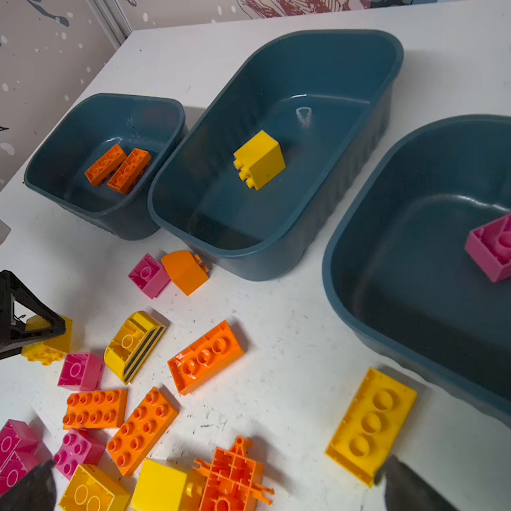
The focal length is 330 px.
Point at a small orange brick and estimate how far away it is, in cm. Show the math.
Position in the image: (135, 164)
Opposite edges: (116, 190), (144, 150)
Size in the image = sqrt((144 - 116)^2 + (190 - 150)^2) = 49 px
Real size: about 6.6 cm
Distance = focal length * real size / size in the image = 330 * 6.6 / 49 = 44.4 cm
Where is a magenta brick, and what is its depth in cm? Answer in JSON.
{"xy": [82, 451], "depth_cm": 28.2}
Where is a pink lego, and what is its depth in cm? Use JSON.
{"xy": [508, 246], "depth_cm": 22.4}
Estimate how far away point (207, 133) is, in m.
0.353
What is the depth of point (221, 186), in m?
0.380
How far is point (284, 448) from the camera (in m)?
0.241
